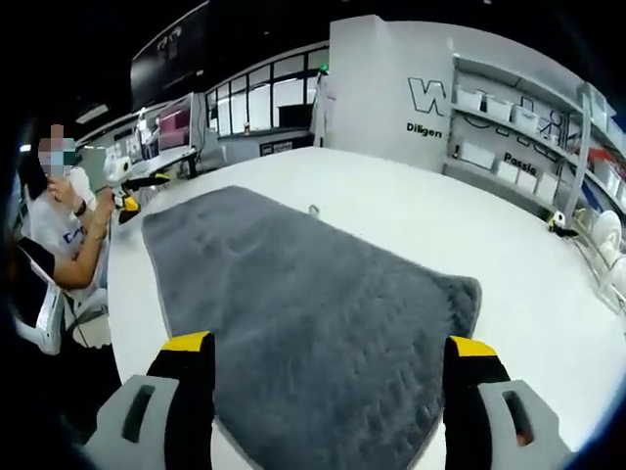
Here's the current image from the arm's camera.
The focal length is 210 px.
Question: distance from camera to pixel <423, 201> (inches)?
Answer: 21.3 in

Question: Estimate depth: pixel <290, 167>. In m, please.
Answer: 0.778 m

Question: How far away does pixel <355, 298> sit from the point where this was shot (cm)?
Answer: 25.0 cm

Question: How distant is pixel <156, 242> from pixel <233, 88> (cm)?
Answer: 608.4 cm

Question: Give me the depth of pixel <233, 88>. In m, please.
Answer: 4.092 m

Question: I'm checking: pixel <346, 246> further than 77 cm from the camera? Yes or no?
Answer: no

